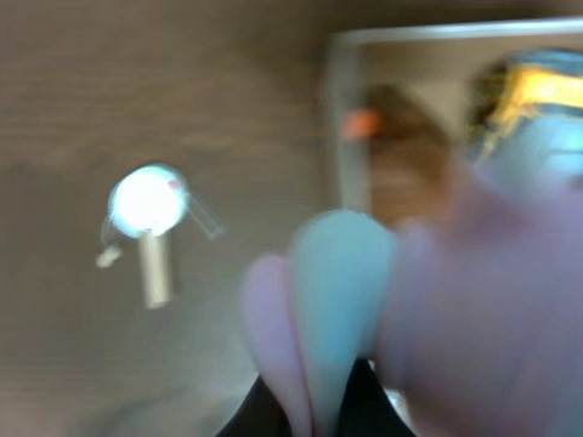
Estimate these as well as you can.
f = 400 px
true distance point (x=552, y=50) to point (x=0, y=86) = 39.1 cm
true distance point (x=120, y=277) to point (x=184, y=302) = 5.3 cm
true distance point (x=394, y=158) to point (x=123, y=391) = 27.4 cm
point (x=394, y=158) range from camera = 23.9 cm
